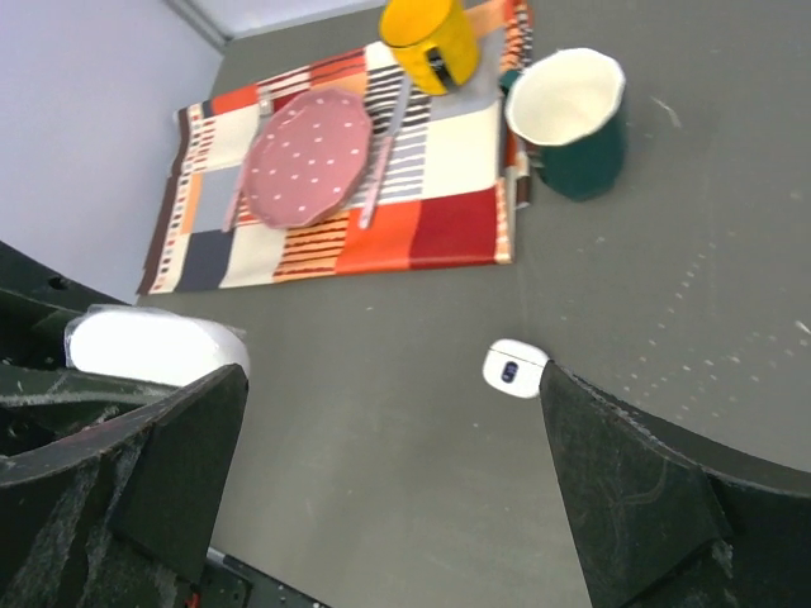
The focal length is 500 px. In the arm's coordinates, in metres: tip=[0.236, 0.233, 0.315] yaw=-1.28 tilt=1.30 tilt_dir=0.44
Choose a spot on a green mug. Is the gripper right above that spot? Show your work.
Green mug: pixel (564, 108)
Spot straight below the gripper: (570, 459)
Offset right in the picture ≈ 0.043 m
Offset up in the picture ≈ 0.269 m
Picture right, in the arm's axes = (cos(yaw), sin(yaw)) = (cos(-1.28), sin(-1.28)) = (0.287, -0.958)
Picture up, in the arm's axes = (-sin(yaw), cos(yaw)) = (0.958, 0.287)
Move = offset right × picture right + offset up × picture up = 0.043 × (0.287, -0.958) + 0.269 × (0.958, 0.287) = (0.270, 0.036) m
Target = tip + move = (0.236, 0.233) + (0.270, 0.036) = (0.506, 0.269) m
Length of the move = √(0.270² + 0.036²) = 0.272 m
Lined up (within 0.02 m)? 0.272 ≥ 0.02, so no
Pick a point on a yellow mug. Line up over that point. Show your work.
Yellow mug: pixel (428, 37)
Spot straight below the gripper: (570, 459)
Offset right in the picture ≈ -0.068 m
Offset up in the picture ≈ 0.389 m
Picture right, in the arm's axes = (cos(yaw), sin(yaw)) = (cos(-1.28), sin(-1.28)) = (0.287, -0.958)
Picture up, in the arm's axes = (-sin(yaw), cos(yaw)) = (0.958, 0.287)
Move = offset right × picture right + offset up × picture up = -0.068 × (0.287, -0.958) + 0.389 × (0.958, 0.287) = (0.353, 0.177) m
Target = tip + move = (0.236, 0.233) + (0.353, 0.177) = (0.589, 0.410) m
Length of the move = √(0.353² + 0.177²) = 0.395 m
Already lined up (within 0.02 m)? 0.395 ≥ 0.02, so no
